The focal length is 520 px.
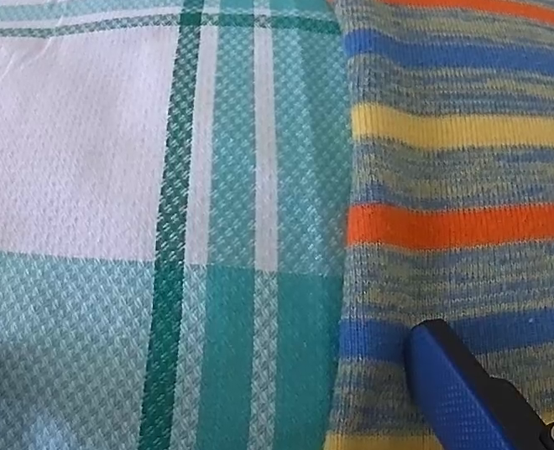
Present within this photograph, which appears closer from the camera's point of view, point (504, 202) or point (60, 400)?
point (60, 400)

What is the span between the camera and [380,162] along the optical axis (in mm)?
124

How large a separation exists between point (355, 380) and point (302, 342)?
1.5 cm

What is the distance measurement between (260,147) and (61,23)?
85 mm

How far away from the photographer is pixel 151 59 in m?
0.145

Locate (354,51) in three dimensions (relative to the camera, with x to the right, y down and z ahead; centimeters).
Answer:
(2.3, -4.8, 14.0)

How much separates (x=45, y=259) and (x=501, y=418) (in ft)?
0.345

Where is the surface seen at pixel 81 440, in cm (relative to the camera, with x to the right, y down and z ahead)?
(-4.1, 4.9, 10.1)

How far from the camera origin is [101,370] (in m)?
0.107

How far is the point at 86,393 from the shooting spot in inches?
4.14

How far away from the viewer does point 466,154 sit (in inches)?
5.14

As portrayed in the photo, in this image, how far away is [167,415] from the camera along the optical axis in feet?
0.344

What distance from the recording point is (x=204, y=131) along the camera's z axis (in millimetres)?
133

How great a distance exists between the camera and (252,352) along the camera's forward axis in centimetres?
11.1

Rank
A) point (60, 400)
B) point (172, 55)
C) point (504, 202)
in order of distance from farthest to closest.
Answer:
1. point (172, 55)
2. point (504, 202)
3. point (60, 400)

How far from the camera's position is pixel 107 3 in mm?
158

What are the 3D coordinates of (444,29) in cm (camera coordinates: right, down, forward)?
(5.5, -6.0, 15.1)

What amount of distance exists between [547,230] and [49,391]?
128mm

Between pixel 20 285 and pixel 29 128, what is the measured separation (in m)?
0.047

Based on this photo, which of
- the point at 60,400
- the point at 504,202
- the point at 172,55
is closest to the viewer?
the point at 60,400

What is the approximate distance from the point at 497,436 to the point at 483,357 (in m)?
0.037

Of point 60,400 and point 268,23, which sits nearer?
point 60,400

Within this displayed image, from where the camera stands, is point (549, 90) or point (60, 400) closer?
point (60, 400)
